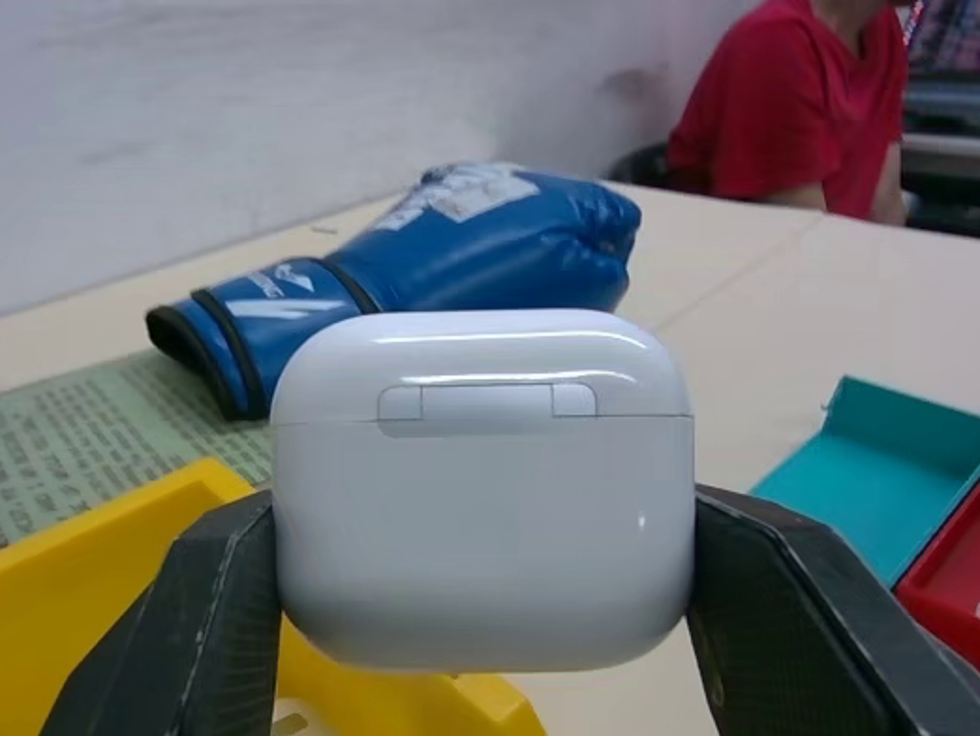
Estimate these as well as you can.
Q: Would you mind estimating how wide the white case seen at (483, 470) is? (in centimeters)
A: 5.0
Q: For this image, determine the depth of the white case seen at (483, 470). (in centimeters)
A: 8.7
